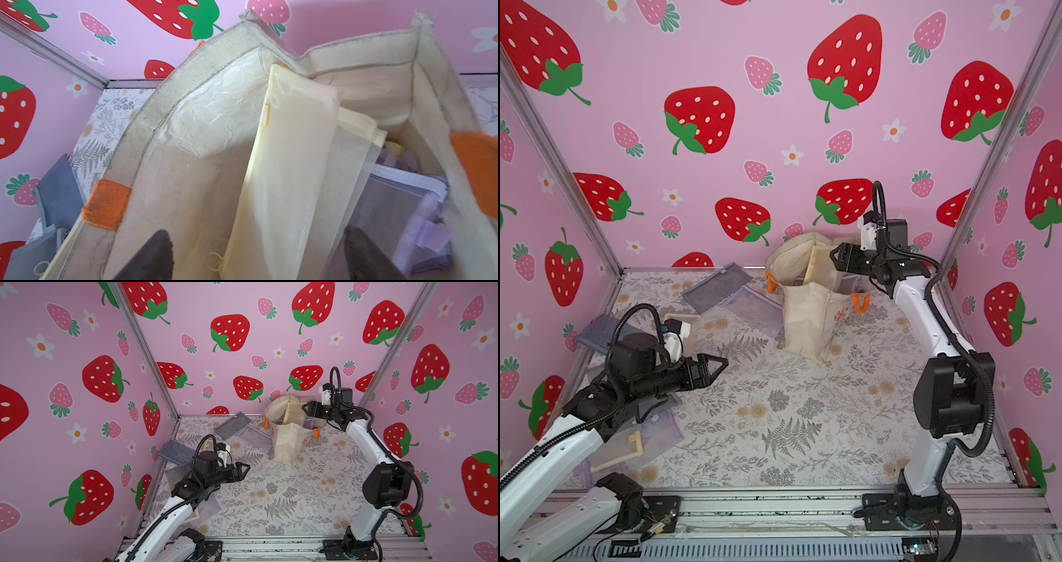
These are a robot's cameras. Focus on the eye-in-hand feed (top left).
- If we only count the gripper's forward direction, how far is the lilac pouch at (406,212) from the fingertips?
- 88 mm.
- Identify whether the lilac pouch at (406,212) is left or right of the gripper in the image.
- Right.
